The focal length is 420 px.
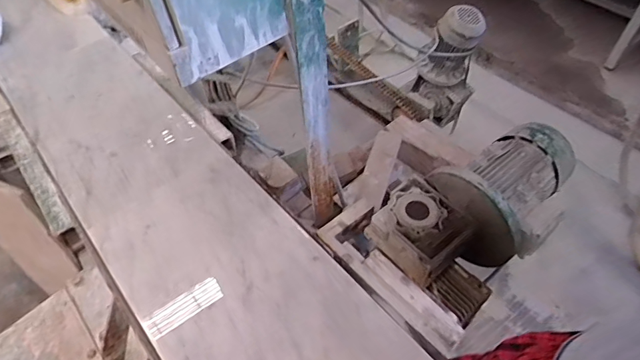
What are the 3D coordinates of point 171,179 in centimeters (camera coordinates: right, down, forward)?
(-30.7, -0.1, 85.9)

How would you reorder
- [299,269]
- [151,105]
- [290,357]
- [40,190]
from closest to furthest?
[290,357]
[299,269]
[40,190]
[151,105]

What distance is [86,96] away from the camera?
1.022m

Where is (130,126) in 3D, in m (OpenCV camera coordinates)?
(-0.435, -0.123, 0.952)

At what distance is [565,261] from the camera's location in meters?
1.503

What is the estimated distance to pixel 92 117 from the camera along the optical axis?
969 mm

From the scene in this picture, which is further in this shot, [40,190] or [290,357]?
[40,190]

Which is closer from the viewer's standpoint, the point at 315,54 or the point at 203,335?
the point at 315,54

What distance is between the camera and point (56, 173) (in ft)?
2.863

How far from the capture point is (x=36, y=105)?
99.6 cm

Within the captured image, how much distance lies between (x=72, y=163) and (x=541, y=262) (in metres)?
1.521

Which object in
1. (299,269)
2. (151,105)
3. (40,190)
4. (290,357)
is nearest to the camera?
(290,357)

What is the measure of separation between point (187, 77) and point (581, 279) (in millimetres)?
1523

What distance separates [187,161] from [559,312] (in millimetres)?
1213

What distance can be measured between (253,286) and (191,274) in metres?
0.113

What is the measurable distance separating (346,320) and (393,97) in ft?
3.823

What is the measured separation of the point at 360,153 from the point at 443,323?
1.740 feet

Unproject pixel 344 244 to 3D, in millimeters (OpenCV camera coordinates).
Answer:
(48, 125, 800)

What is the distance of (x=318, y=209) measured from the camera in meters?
0.837

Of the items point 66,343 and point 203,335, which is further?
point 66,343

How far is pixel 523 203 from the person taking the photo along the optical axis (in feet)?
2.292

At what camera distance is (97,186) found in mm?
849

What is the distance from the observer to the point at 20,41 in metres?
1.188
